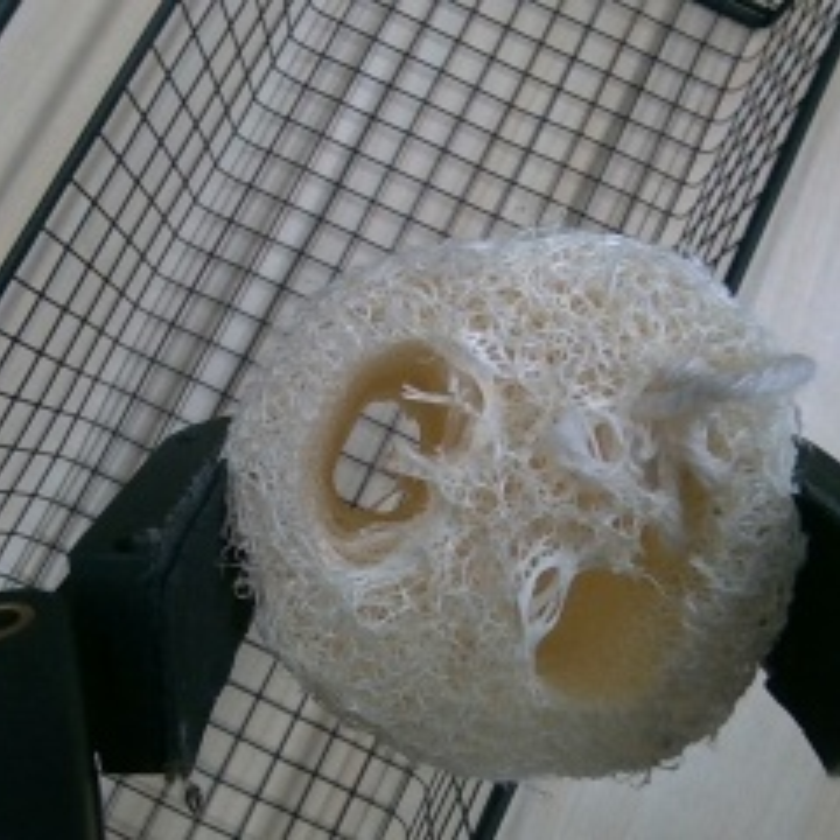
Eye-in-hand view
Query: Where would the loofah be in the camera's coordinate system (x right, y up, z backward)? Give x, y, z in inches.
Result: (0.4, -0.8, -3.0)
